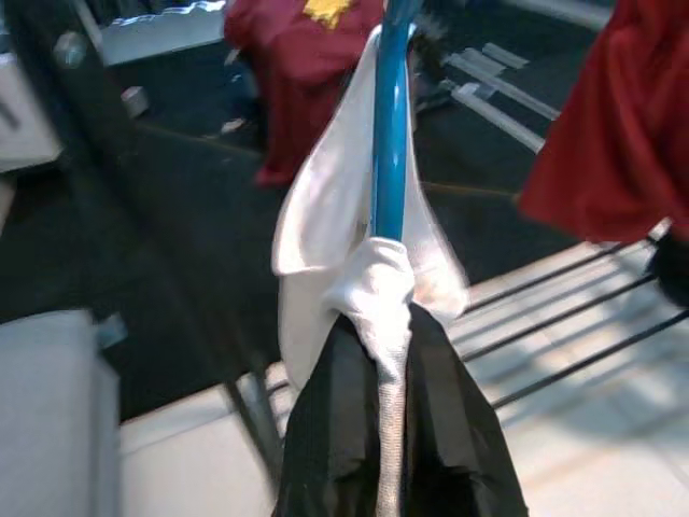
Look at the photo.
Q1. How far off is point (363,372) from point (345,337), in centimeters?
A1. Straight line: 0.7 centimetres.

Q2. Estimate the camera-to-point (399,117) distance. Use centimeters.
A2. 11.0 centimetres from the camera.

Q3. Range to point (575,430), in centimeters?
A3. It's about 86.9 centimetres away.

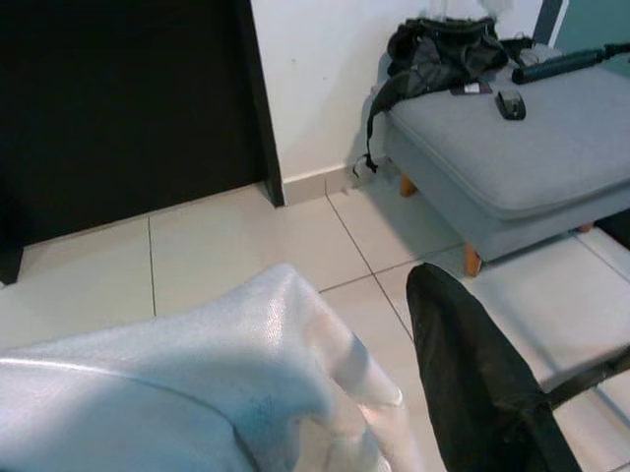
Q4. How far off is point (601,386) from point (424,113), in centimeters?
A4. Straight line: 65.7 centimetres.

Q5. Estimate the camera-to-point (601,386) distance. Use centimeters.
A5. 78.9 centimetres from the camera.

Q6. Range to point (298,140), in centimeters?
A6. It's about 107.8 centimetres away.

